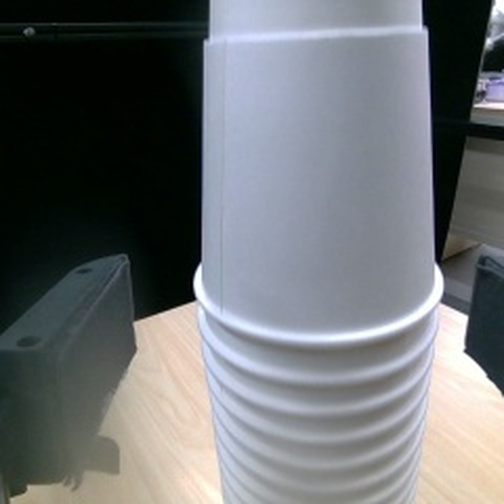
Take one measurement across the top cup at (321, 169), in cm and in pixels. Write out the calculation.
True span ≈ 6.4 cm
Edges: (204, 169), (429, 169)
Span in the image = 429 − 204 = 225 px
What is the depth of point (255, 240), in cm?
12.7
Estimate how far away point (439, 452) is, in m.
0.37
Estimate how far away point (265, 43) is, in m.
0.11
